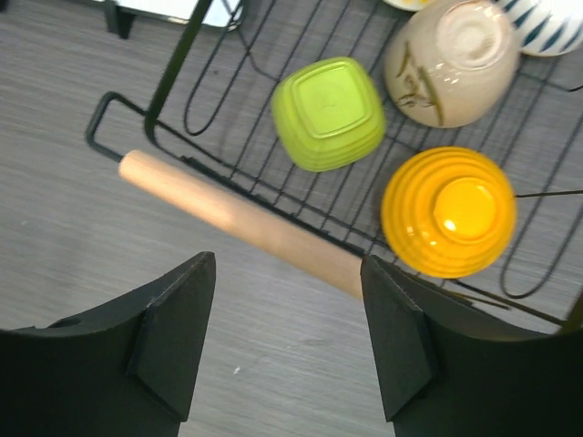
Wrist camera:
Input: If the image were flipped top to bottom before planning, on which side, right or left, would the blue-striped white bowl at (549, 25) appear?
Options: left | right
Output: right
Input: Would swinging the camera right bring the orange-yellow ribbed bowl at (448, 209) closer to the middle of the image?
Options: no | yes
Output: yes
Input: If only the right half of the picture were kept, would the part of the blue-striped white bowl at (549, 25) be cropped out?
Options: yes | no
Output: no
